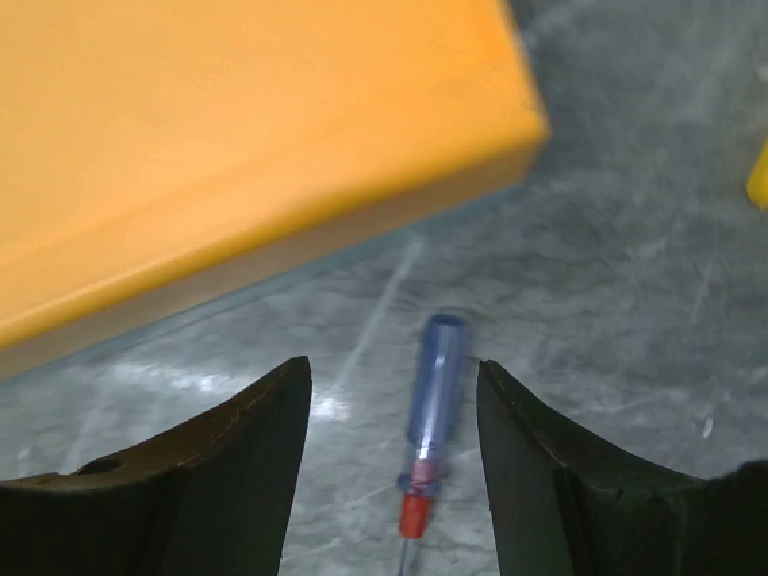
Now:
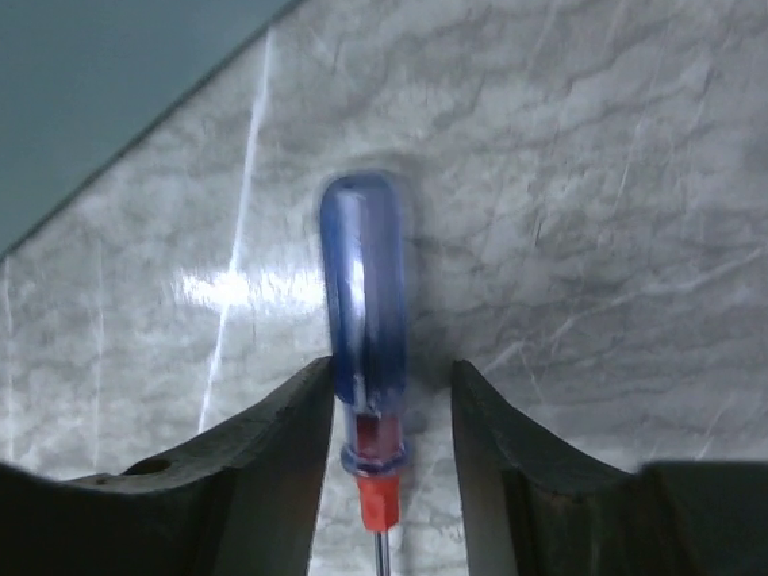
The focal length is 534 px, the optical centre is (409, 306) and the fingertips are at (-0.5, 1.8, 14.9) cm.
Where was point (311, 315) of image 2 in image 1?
[397, 390]
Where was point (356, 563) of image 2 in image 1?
[375, 574]
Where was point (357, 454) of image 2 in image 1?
[414, 479]
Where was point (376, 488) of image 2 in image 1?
[416, 506]
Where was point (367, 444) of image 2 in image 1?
[417, 474]
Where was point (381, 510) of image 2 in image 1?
[419, 522]
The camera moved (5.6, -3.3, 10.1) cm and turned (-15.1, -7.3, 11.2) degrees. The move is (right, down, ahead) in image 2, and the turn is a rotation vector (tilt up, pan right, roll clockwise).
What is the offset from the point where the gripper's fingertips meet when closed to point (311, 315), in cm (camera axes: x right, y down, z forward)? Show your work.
Same point in image 1: (397, 390)
Lens distortion: small
Without the rotation = (397, 390) rotated by (15.1, 7.3, -11.2) degrees = (468, 243)
Shift in x = 468 - 311 = 157 px
Pixels from centre = 468 - 409 = 59 px
Depth = (focal length × move right - pixels from centre × move ahead) / shift = (534 × 5.6 - 59 × 10.1) / 157 = (2990.4 - 595.9) / 157 = 2394.5 / 157 = 15.3 cm
Right of the camera = (x - centre x) × depth / focal length = (311 - 409) × 15.3 / 534 = -2.8 cm
Down from the camera = (y - centre y) × depth / focal length = (315 - 306) × 15.3 / 534 = 0.3 cm
From the fingertips = (right, down, depth) - fingertips = (-2.8, 0.3, 15.3) - (-0.5, 1.8, 14.9) = (-2.3, -1.5, 0.4) cm
Would closing now pinch that exact spot? maybe
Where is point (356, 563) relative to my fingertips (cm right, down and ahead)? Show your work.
Same point in image 1: (375, 574)
Lens distortion: small
Without the rotation = (375, 574) rotated by (15.1, 7.3, -11.2) degrees = (478, 412)
Shift in y = 412 - 563 = -151 px
Pixels from centre = 412 - 306 = 106 px
Depth = (focal length × move down - pixels from centre × move ahead) / shift = (534 × (-3.3) - 106 × 10.1) / (-151) = (-1762.2 - 1070.6) / (-151) = -2832.8 / (-151) = 18.8 cm
Right of the camera = (x - centre x) × depth / focal length = (356 - 409) × 18.8 / 534 = -1.9 cm
Down from the camera = (y - centre y) × depth / focal length = (563 - 306) × 18.8 / 534 = 9.0 cm
From the fingertips = (right, down, depth) - fingertips = (-1.9, 9.0, 18.8) - (-0.5, 1.8, 14.9) = (-1.4, 7.2, 3.9) cm
Would closing now pinch that exact spot? no
